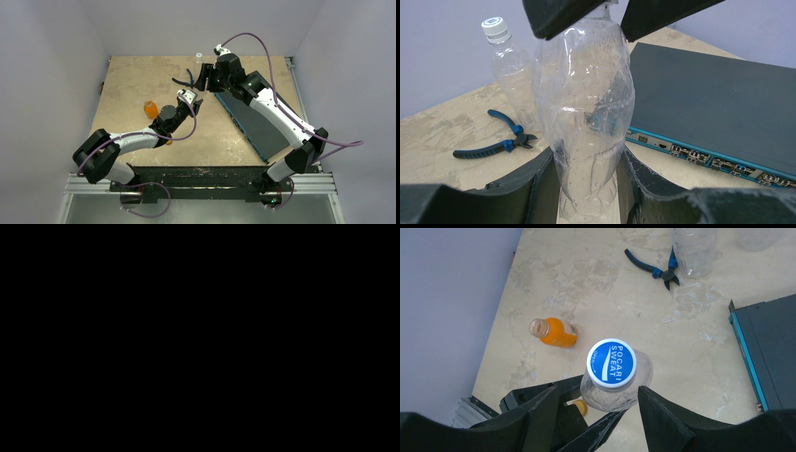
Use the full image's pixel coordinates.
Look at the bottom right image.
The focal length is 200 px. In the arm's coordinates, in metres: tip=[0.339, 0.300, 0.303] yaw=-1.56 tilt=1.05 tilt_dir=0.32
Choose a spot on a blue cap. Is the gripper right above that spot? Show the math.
Blue cap: pixel (611, 362)
Where the gripper would land: (667, 391)
Offset right in the image: about 0.022 m (measured parallel to the ground, though from here the point appears left of the landing spot)
Offset up in the image: about 0.017 m
Image right, in the arm's axes = (cos(yaw), sin(yaw)) = (cos(-1.56), sin(-1.56)) = (0.011, -1.000)
Image up, in the arm's axes = (-sin(yaw), cos(yaw)) = (1.000, 0.011)
Move = offset right * image right + offset up * image up = 0.022 * (0.011, -1.000) + 0.017 * (1.000, 0.011) = (0.017, -0.022) m
New position = tip + move = (0.339, 0.300) + (0.017, -0.022) = (0.356, 0.278) m
Distance to move = sqrt(0.017^2 + (-0.022)^2) = 0.028 m
Lined up (within 0.02 m)? 0.028 >= 0.02, so no
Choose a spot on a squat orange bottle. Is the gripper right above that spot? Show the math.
Squat orange bottle: pixel (554, 332)
Where the gripper would land: (667, 391)
Offset right in the image: about -0.208 m
Offset up in the image: about 0.125 m
Image right, in the arm's axes = (cos(yaw), sin(yaw)) = (cos(-1.56), sin(-1.56)) = (0.011, -1.000)
Image up, in the arm's axes = (-sin(yaw), cos(yaw)) = (1.000, 0.011)
Move = offset right * image right + offset up * image up = -0.208 * (0.011, -1.000) + 0.125 * (1.000, 0.011) = (0.123, 0.209) m
New position = tip + move = (0.339, 0.300) + (0.123, 0.209) = (0.462, 0.509) m
Distance to move = sqrt(0.123^2 + 0.209^2) = 0.243 m
Lined up (within 0.02 m)? 0.243 >= 0.02, so no
